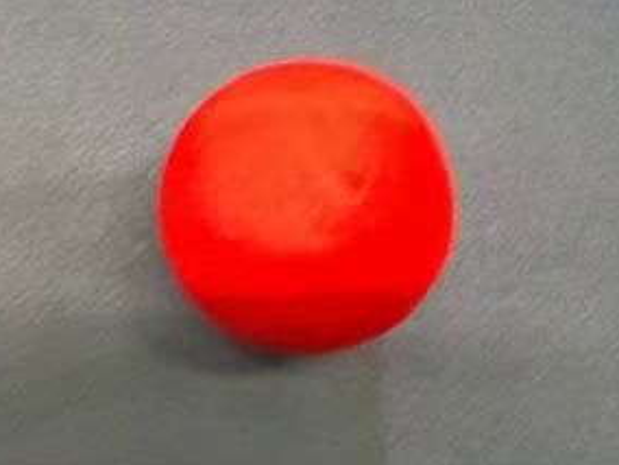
<question>the red ball how wide
(Unit: millimeters) Just the number.</question>
<answer>33</answer>
<question>Looking at this photo, what's the depth of the red ball? (Unit: millimeters) Just the number.</question>
<answer>80</answer>
